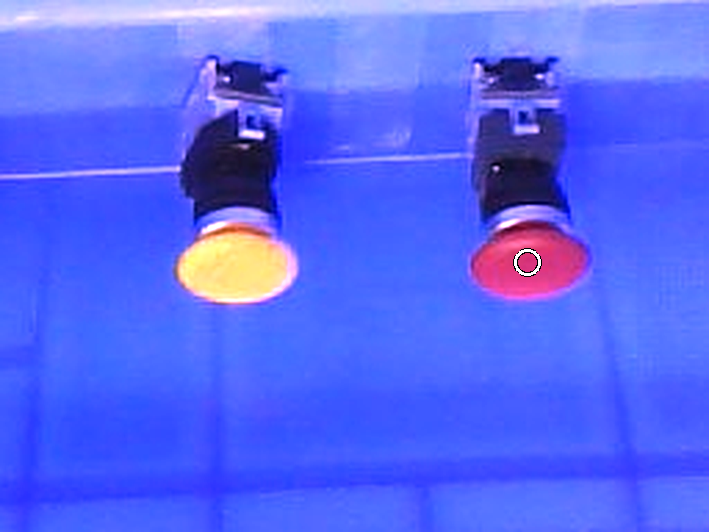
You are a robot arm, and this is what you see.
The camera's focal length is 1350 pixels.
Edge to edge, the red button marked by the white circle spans 38 mm.
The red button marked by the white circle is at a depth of 424 mm.
